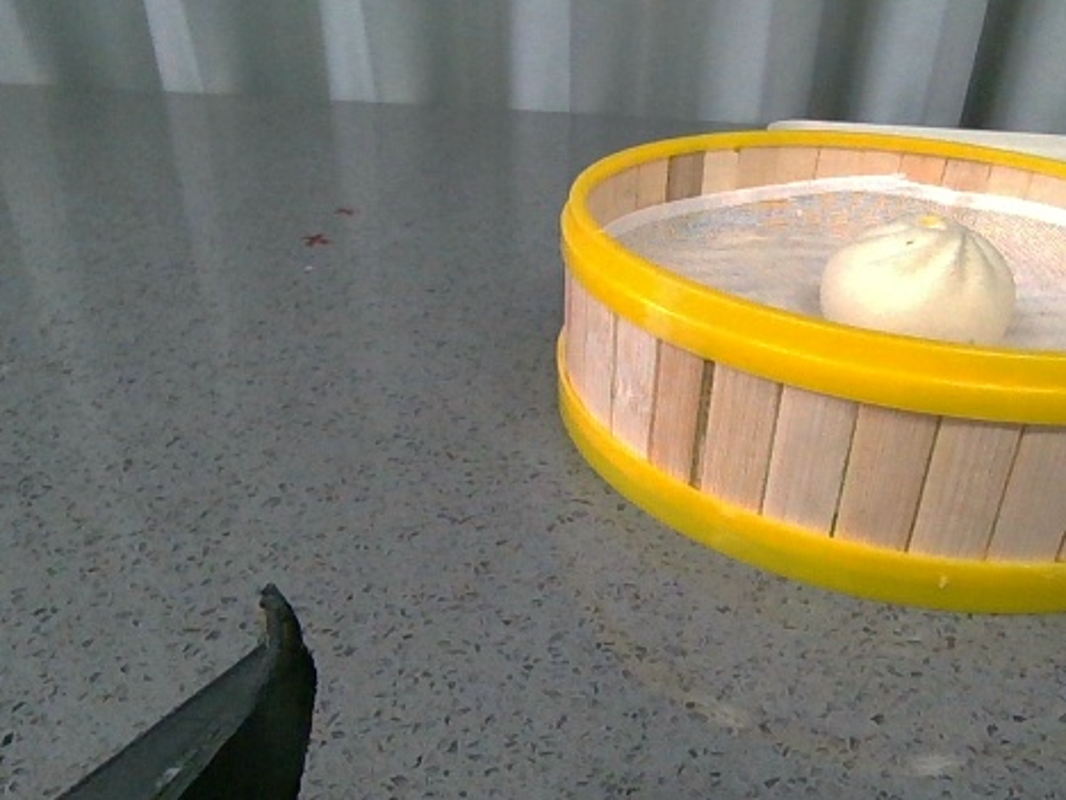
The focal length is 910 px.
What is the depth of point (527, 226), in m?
0.475
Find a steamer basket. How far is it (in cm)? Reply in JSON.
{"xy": [880, 472], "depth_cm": 20.7}
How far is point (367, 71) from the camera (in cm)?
72.2
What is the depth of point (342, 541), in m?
0.236
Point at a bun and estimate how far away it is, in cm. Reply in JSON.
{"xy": [919, 279], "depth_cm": 26.6}
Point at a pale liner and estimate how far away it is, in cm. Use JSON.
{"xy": [741, 256], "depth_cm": 35.2}
